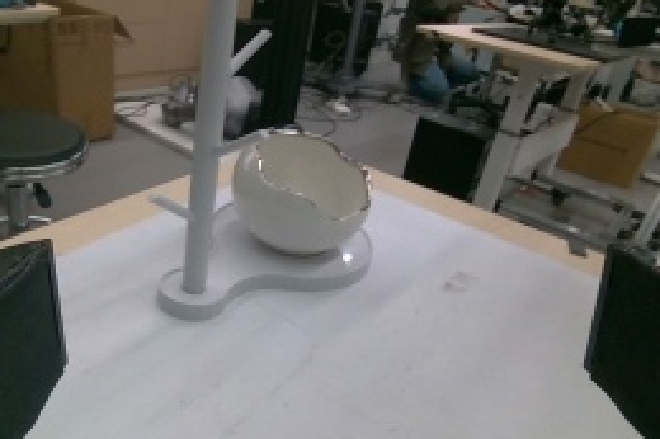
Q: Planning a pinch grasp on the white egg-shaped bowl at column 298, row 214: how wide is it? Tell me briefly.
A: 5.3 inches
